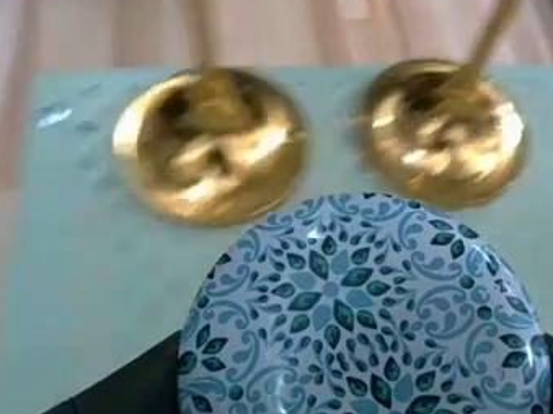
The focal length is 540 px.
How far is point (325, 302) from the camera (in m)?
0.087
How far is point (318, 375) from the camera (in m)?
0.083
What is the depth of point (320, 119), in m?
0.206
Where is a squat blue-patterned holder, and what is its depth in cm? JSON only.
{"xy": [364, 377], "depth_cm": 8.3}
